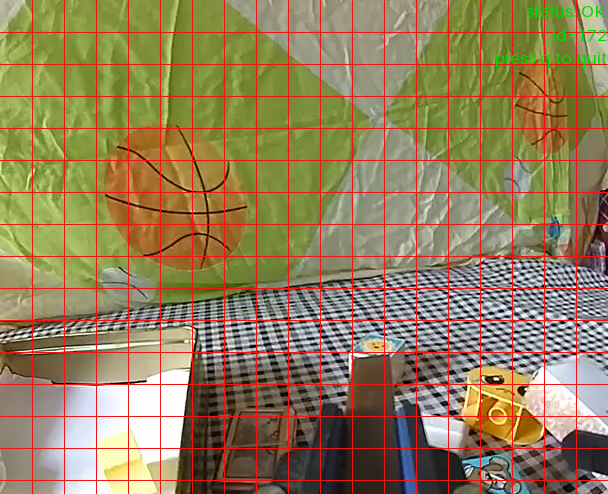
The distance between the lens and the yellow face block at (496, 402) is 230 millimeters.
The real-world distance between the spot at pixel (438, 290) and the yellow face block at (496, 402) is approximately 266 millimeters.
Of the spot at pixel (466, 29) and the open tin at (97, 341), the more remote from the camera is the spot at pixel (466, 29).
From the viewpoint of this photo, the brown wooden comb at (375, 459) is 99 millimeters away.
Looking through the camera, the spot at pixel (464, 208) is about 553 millimeters away.
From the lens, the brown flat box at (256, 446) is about 217 millimeters away.
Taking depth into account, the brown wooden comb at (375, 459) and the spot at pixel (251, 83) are 410 millimeters apart.
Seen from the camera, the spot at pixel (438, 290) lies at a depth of 488 millimeters.
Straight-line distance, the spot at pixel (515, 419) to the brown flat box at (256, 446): 163 millimeters.
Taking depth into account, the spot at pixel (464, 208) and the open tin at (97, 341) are 485 millimeters apart.
